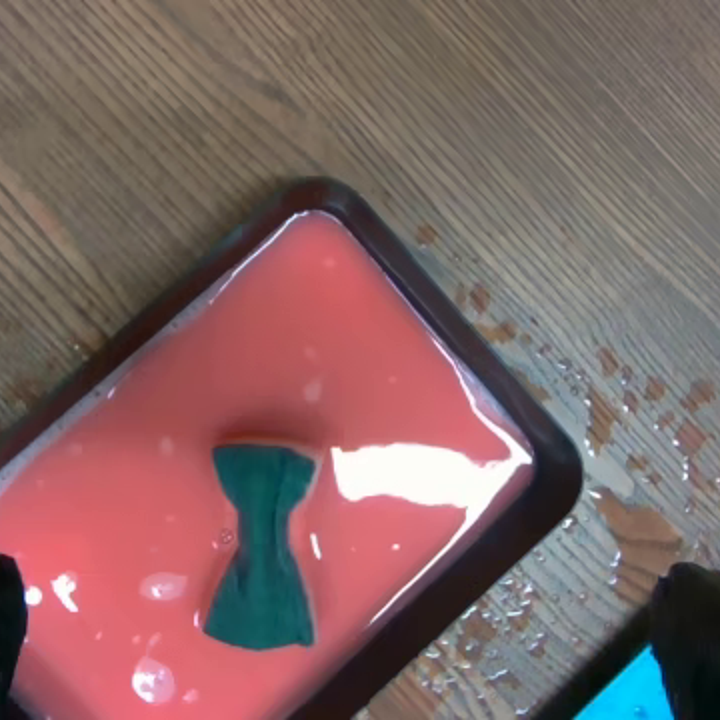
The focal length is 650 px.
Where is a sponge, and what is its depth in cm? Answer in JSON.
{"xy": [261, 611], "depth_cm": 28.0}
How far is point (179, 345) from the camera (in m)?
0.298
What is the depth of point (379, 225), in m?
0.305
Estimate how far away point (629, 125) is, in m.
0.328
